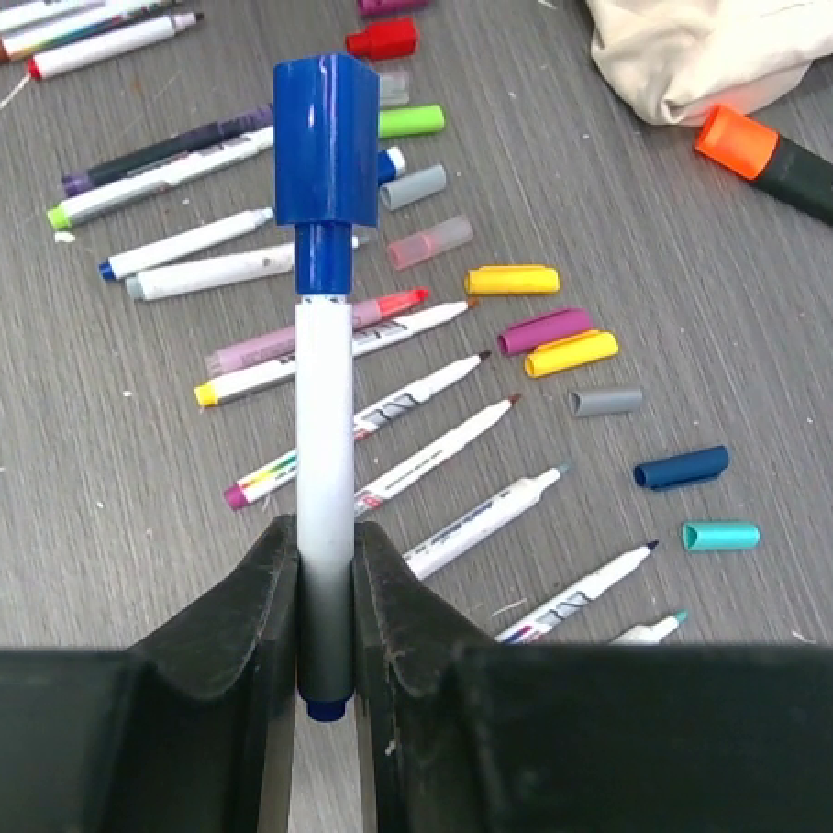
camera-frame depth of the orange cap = 14 in
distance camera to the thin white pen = 4 in
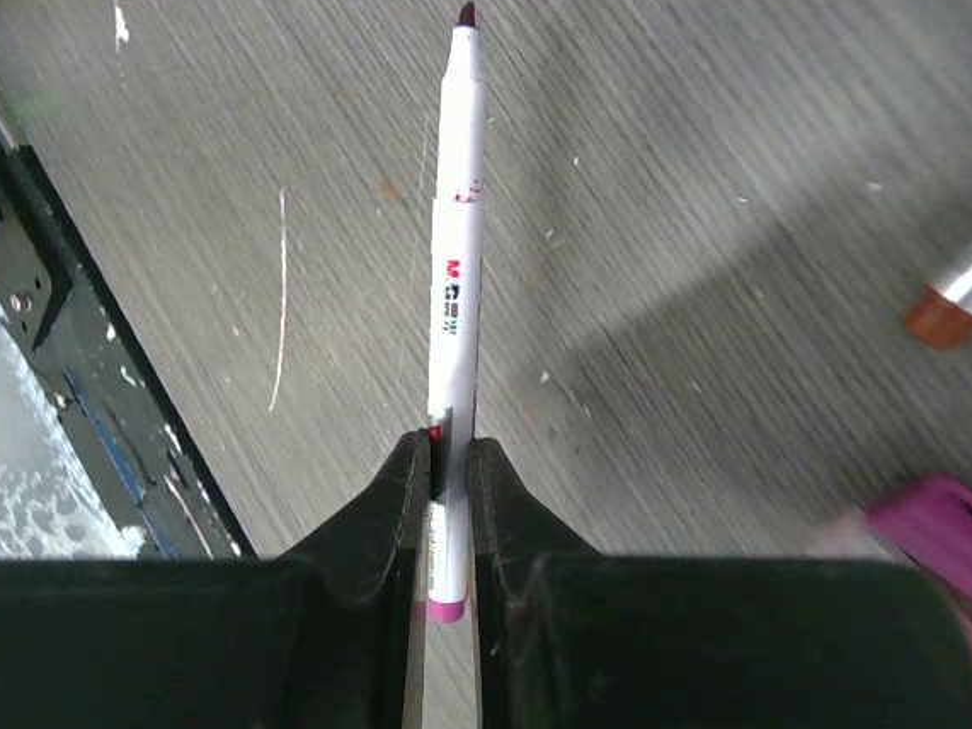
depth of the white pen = 5 in
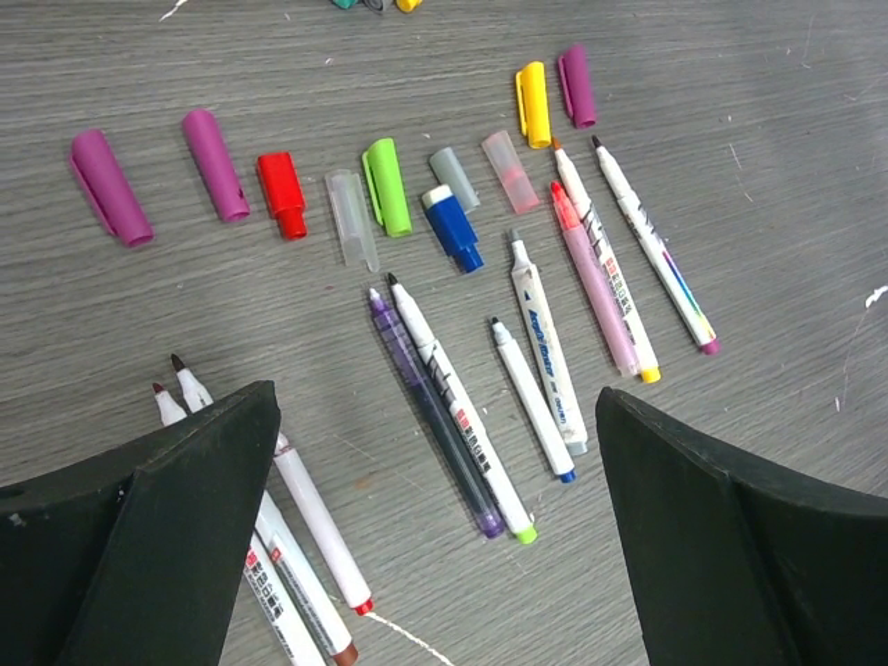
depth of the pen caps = 9 in
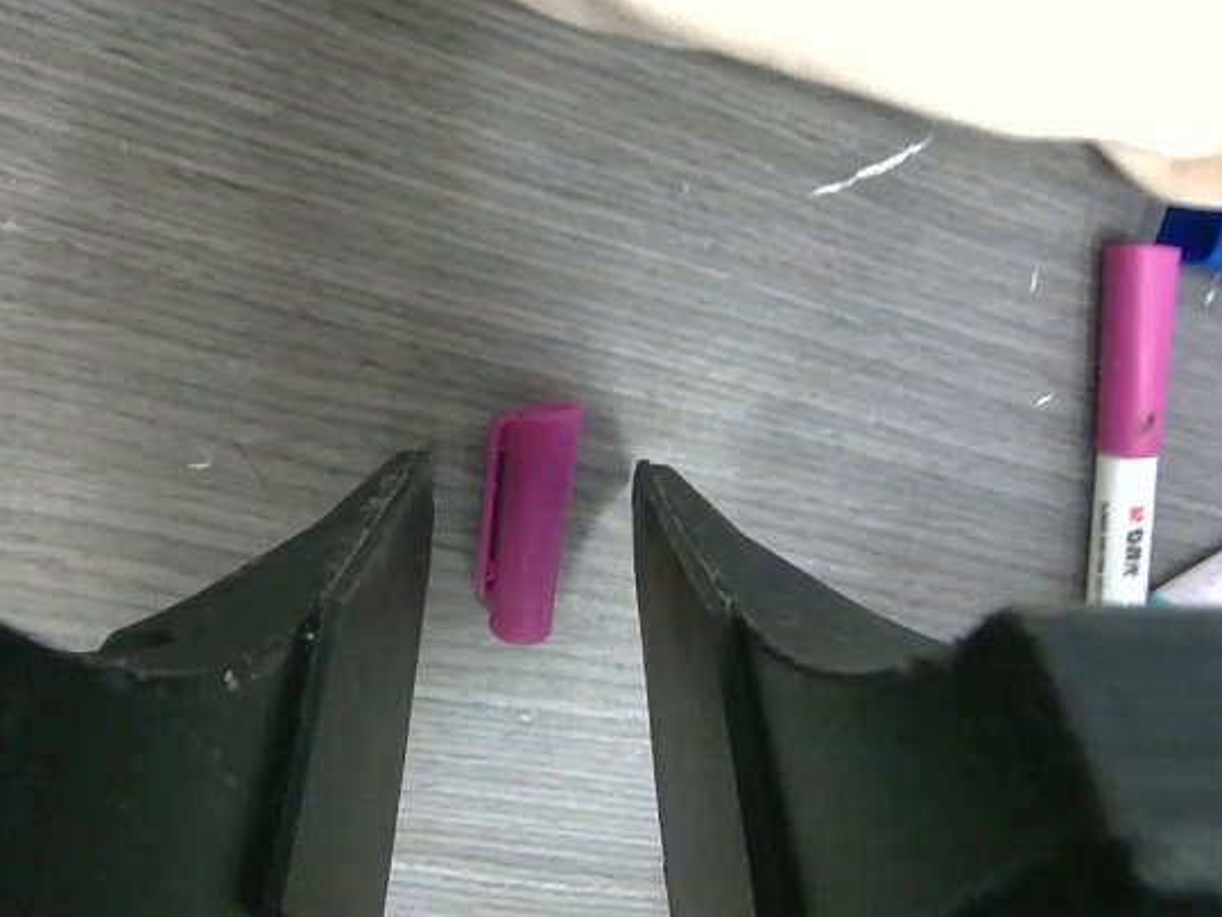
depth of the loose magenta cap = 6 in
